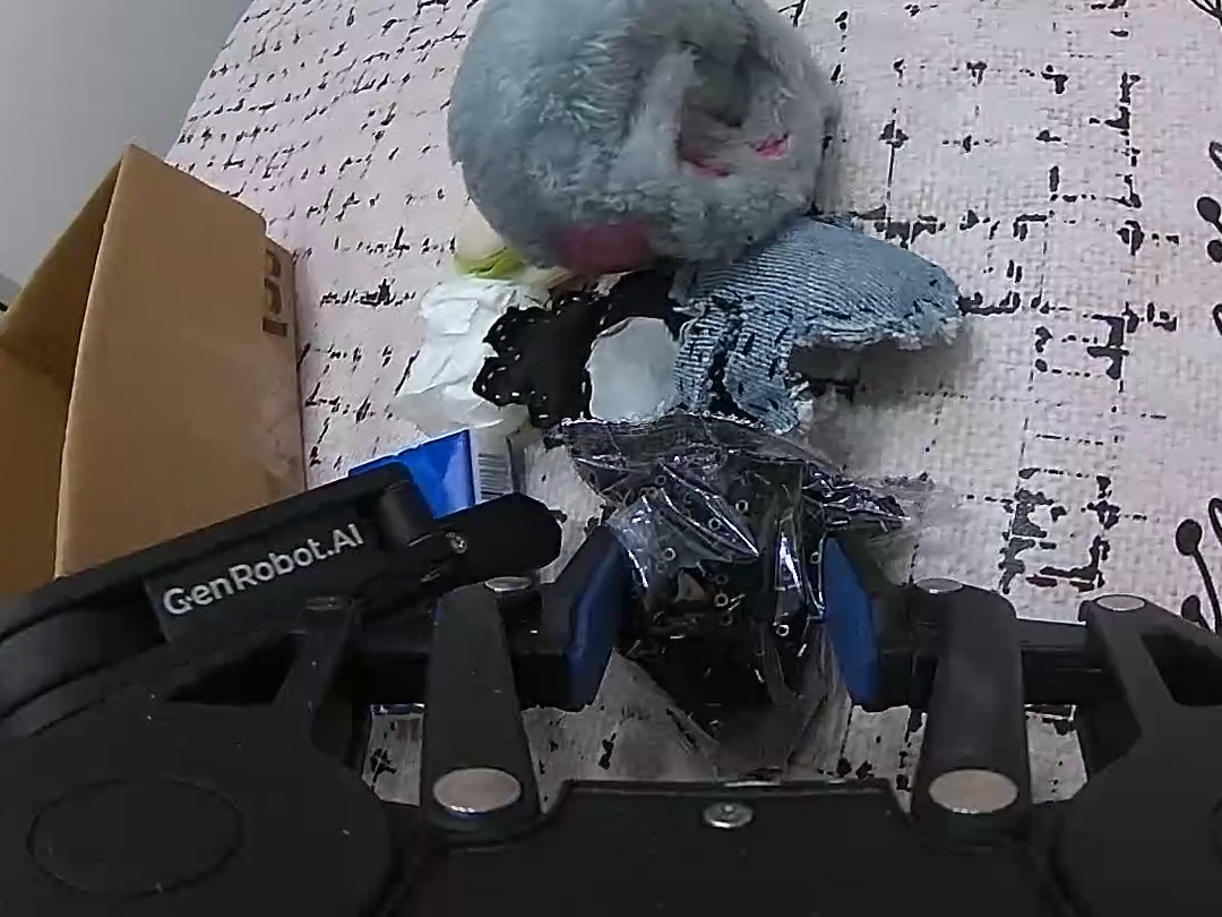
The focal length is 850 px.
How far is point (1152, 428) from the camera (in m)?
0.159
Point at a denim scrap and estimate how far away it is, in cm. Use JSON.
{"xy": [818, 284], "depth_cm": 17.4}
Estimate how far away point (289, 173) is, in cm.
37.7
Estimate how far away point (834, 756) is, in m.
0.142
